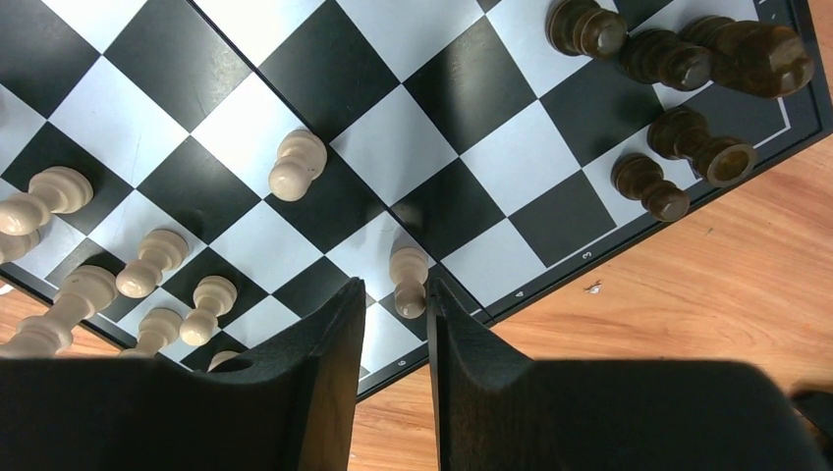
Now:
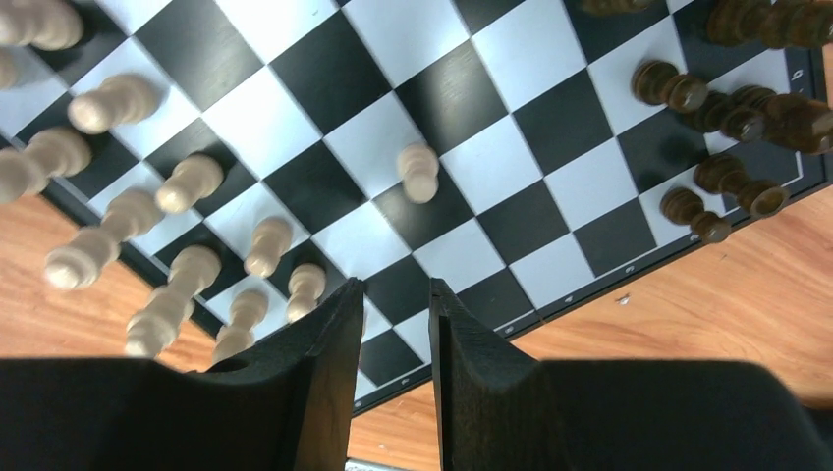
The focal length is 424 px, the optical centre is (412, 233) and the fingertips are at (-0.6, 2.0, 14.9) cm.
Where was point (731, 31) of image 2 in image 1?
out of view
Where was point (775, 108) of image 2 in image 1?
[727, 41]
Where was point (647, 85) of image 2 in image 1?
[559, 29]
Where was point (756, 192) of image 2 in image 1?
[712, 153]
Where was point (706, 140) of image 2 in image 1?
[657, 93]
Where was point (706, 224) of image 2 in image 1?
[658, 197]
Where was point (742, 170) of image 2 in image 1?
[703, 126]
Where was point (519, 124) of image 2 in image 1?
[413, 95]
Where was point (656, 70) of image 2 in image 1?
[569, 8]
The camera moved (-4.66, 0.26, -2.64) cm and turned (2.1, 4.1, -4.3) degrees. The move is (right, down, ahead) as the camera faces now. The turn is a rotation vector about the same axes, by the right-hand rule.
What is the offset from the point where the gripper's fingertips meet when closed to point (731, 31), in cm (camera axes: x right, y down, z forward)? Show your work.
Match in image 1: out of view, so can't triangulate
Estimated depth ≈ 14.1 cm
Right of the camera ≈ 10.8 cm
Down from the camera ≈ -6.8 cm
Offset = (right, down, depth) - fingertips = (10.8, -6.8, 14.1) - (-0.6, 2.0, 14.9) = (11.4, -8.8, -0.8) cm
Between the fingers? no
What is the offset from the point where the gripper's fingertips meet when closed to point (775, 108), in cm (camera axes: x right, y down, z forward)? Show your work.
Match in image 1: (727, 41)
Lens distortion: small
With the camera's turn undone = (727, 41) rotated by (-2.1, -4.1, 4.3) degrees = (690, 90)
Parallax in x = 690 - 775 = -85 px
Pixels from centre = 690 - 412 = 278 px
Depth = (focal length · move right - pixels from centre · move ahead) / parallax = (424 · (-4.66) - 278 · (-2.64)) / (-85) = (-1975.84 - (-733.92)) / (-85) = -1241.92 / (-85) = 14.6 cm
Right of the camera ≈ 12.7 cm
Down from the camera ≈ -4.4 cm
Offset = (right, down, depth) - fingertips = (12.7, -4.4, 14.6) - (-0.6, 2.0, 14.9) = (13.3, -6.4, -0.3) cm
Between the fingers? no
